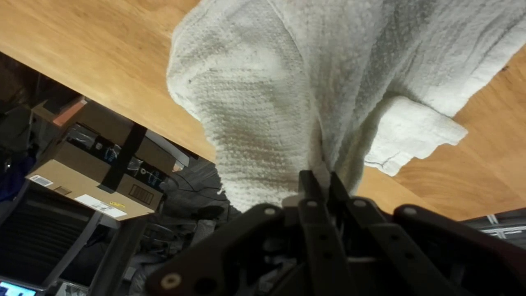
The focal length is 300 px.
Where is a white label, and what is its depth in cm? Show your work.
Position in the image: (88, 200)
Endpoints: (79, 196), (120, 216)
Apparent size = √((120 − 79)² + (216 − 196)²) = 46 px
Physical size ≈ 14.8 cm
Distance from the camera = focal length × physical size ÷ apparent size = 300 × 14.8 ÷ 46 = 96.5 cm
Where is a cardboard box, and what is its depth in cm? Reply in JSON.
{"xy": [79, 167], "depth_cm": 83.0}
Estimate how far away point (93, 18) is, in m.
0.24
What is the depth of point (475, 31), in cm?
18.5
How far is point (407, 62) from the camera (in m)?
0.20
